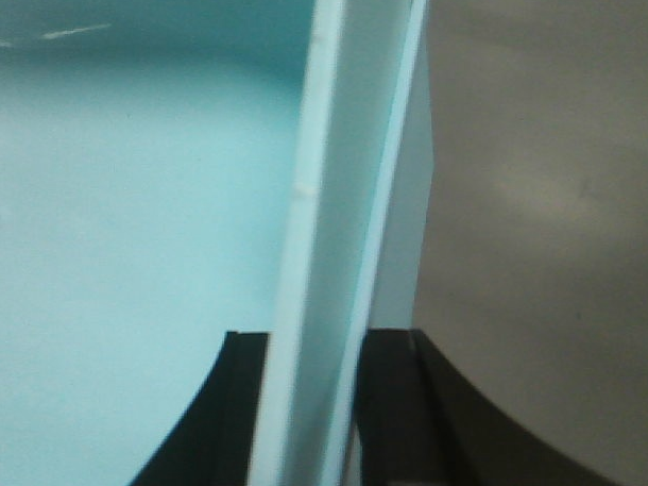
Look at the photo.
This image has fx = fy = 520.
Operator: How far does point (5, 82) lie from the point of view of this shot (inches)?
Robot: 8.1 in.
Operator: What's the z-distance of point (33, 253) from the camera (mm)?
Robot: 208 mm.
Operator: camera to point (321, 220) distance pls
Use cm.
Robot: 8.9 cm.
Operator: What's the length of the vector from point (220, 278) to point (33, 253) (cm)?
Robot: 7.5 cm.
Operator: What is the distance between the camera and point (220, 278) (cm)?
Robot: 20.6 cm.
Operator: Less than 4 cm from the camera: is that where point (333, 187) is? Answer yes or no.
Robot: No.
